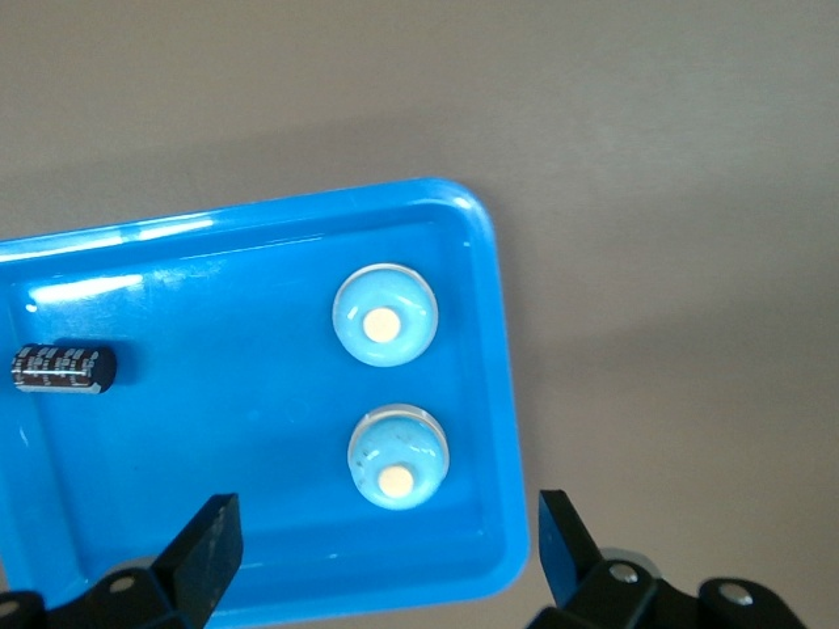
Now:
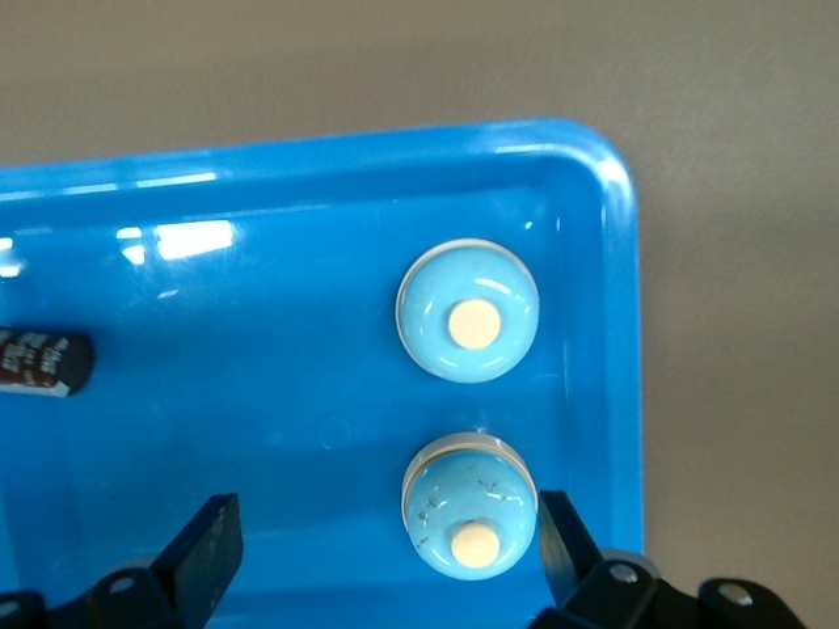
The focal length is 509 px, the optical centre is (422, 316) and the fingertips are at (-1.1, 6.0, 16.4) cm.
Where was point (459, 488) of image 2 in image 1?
[384, 442]
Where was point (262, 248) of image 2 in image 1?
[235, 277]
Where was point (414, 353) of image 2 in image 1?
[348, 348]
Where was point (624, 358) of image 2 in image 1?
[494, 341]
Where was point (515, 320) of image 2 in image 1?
[413, 320]
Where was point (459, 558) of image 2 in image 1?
[385, 491]
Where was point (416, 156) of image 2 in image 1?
[336, 210]
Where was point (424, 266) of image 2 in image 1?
[348, 285]
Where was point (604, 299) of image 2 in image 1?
[476, 301]
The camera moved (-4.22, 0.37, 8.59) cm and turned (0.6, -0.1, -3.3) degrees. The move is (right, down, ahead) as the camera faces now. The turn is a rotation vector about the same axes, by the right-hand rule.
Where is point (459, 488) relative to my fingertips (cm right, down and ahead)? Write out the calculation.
In image 1: (384, 442)
Lens distortion: small
Without the rotation = (384, 442) rotated by (-0.6, 0.1, 3.3) degrees = (377, 445)
Disparity in x = 377 - 459 = -82 px
Pixels from centre = 377 - 422 = -45 px
Depth = (focal length * move right - pixels from centre * move ahead) / disparity = (509 * (-4.22) - (-45) * 8.59) / (-82) = (-2147.98 - (-386.55)) / (-82) = -1761.43 / (-82) = 21.5 cm
Right of the camera = (x - centre x) * depth / focal length = (459 - 422) * 21.5 / 509 = 1.6 cm
Down from the camera = (y - centre y) * depth / focal length = (488 - 316) * 21.5 / 509 = 7.3 cm
From the fingertips = (right, down, depth) - fingertips = (1.6, 7.3, 21.5) - (-1.1, 6.0, 16.4) = (2.7, 1.3, 5.1) cm
Would the fingertips close on that exact spot? no
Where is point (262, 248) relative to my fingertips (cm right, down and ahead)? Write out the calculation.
In image 1: (235, 277)
Lens distortion: small
Without the rotation = (235, 277) rotated by (-0.6, 0.1, 3.3) degrees = (239, 272)
Disparity in y = 272 - 248 = 24 px
Pixels from centre = 272 - 316 = -44 px
Depth = (focal length * move down - pixels from centre * move ahead) / disparity = (509 * 0.37 - (-44) * 8.59) / 24 = (188.33 - (-377.96)) / 24 = 566.29 / 24 = 23.6 cm
Right of the camera = (x - centre x) * depth / focal length = (262 - 422) * 23.6 / 509 = -7.4 cm
Down from the camera = (y - centre y) * depth / focal length = (248 - 316) * 23.6 / 509 = -3.2 cm
From the fingertips = (right, down, depth) - fingertips = (-7.4, -3.2, 23.6) - (-1.1, 6.0, 16.4) = (-6.3, -9.2, 7.2) cm
Would the fingertips close on that exact spot? no
